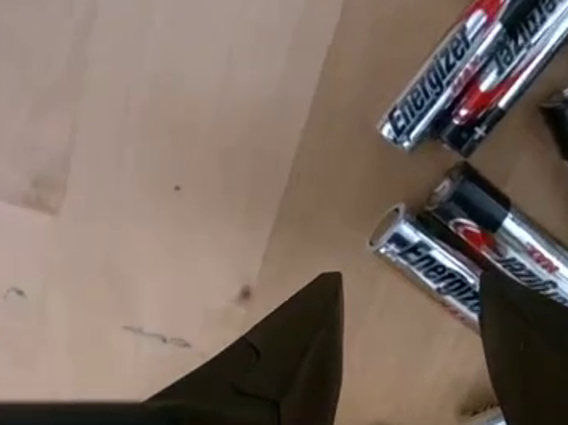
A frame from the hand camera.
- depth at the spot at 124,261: 126 mm
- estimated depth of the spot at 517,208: 106 mm
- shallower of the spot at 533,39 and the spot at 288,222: the spot at 533,39
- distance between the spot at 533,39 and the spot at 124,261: 101 mm
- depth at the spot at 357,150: 112 mm
